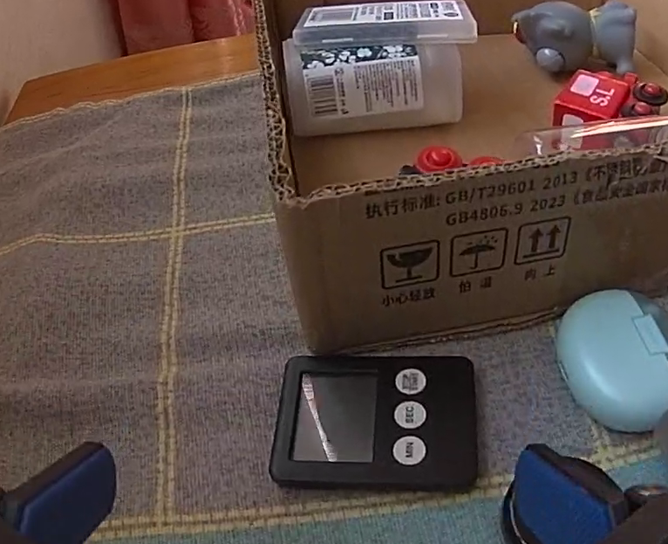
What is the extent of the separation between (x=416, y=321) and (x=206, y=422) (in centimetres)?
8.6

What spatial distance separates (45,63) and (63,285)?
0.377m

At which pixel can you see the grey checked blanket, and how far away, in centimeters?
(79, 270), 28.6 centimeters

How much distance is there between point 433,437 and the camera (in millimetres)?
210

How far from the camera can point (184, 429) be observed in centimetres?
23.0

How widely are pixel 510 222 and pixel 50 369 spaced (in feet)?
0.614

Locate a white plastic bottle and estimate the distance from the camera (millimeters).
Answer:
(371, 91), 298 millimeters

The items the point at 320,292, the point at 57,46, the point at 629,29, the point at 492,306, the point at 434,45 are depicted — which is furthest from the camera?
the point at 57,46

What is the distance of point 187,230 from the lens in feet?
1.013

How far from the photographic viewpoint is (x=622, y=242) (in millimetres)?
227

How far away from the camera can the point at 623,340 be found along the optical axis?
0.216 meters

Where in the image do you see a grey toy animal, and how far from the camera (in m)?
(576, 34), 0.340 m

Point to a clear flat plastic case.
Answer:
(382,23)

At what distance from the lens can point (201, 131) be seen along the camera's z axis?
0.371 meters

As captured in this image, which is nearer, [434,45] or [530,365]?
[530,365]

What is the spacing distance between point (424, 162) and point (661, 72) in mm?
221

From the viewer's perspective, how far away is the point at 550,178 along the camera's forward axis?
201 mm

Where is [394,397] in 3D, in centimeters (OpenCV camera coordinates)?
(2.1, 4.4, 22.3)

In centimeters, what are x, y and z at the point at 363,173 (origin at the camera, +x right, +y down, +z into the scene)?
(1.4, -4.6, 30.0)

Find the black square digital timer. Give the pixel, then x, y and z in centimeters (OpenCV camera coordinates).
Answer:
(376, 423), at (1.5, 5.1, 21.7)

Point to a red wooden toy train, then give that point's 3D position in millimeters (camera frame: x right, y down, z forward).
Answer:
(598, 99), at (126, -82, 285)

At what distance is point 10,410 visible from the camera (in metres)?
0.229

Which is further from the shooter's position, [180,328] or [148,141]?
[148,141]
